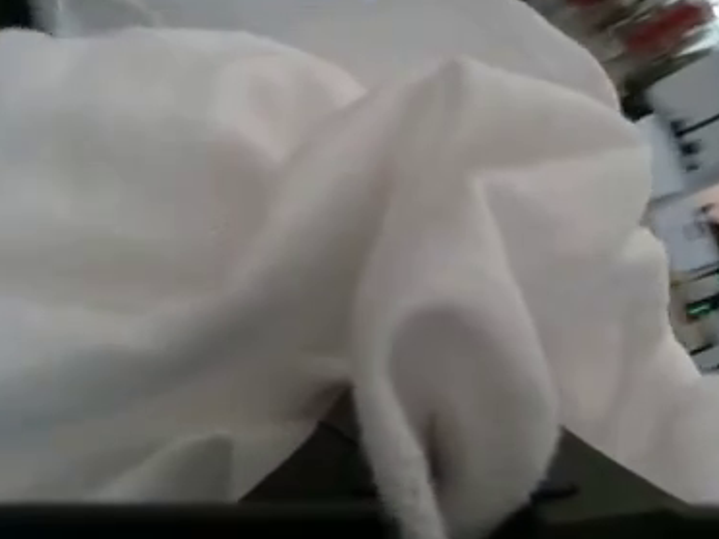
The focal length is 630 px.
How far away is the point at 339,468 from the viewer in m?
0.064

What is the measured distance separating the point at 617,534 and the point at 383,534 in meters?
0.022

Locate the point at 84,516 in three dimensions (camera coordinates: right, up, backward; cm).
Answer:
(-1.5, -1.4, -3.5)

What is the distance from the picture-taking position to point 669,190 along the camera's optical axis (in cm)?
286.1

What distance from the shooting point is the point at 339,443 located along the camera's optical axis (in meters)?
0.071

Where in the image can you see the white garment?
(408, 437)

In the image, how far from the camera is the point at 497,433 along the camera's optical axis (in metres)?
0.074

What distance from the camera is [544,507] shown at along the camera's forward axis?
0.059m

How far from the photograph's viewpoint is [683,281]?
279.2 cm

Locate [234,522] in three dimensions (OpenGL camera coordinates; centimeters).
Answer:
(-0.7, -1.4, -3.5)

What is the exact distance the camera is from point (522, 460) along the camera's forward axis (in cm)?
6.7

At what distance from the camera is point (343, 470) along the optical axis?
64 mm
